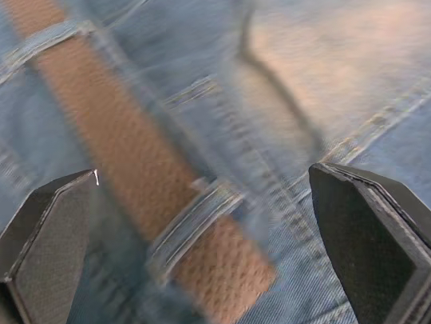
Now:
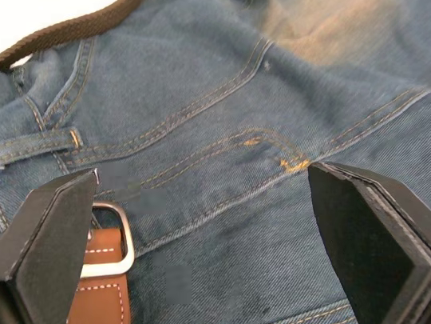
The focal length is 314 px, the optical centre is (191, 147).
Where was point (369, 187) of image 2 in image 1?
on the gripper
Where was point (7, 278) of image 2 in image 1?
on the gripper
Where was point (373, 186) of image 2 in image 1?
on the gripper
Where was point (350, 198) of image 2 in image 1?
on the gripper
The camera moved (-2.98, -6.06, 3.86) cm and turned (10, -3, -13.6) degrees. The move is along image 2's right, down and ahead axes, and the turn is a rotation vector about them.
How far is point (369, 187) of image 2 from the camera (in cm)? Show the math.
Same point in image 1: it moves with the camera, so can't triangulate
Depth ≈ 7.3 cm
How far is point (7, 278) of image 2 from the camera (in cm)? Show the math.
Same point in image 1: it moves with the camera, so can't triangulate
Depth ≈ 5.5 cm
